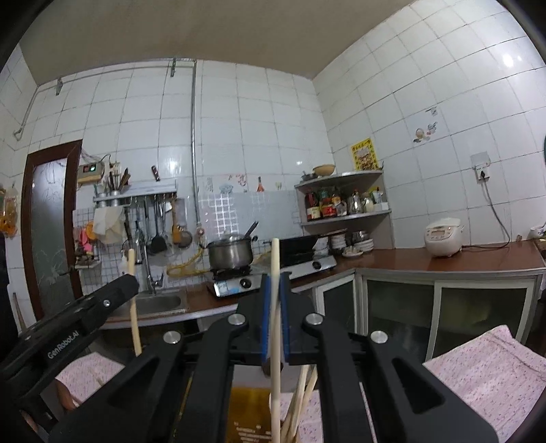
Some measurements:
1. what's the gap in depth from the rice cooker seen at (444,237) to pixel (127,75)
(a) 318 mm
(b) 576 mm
(a) 318 mm
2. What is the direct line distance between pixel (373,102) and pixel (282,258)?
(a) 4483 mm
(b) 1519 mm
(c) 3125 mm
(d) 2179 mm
(b) 1519 mm
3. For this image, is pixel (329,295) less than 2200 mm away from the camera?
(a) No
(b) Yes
(b) Yes
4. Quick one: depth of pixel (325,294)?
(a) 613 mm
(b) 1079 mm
(b) 1079 mm
